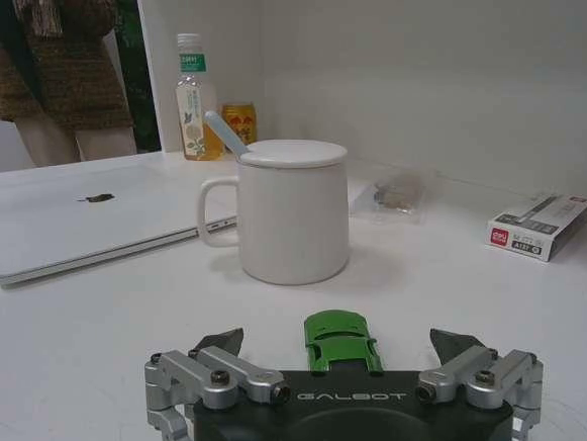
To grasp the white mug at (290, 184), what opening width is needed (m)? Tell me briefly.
Approximately 0.114 metres.
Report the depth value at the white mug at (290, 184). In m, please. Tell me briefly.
I'd estimate 0.273 metres.
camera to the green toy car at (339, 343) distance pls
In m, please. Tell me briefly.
Around 0.201 metres.
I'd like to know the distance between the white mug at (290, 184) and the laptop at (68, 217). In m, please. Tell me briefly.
It's about 0.280 metres.
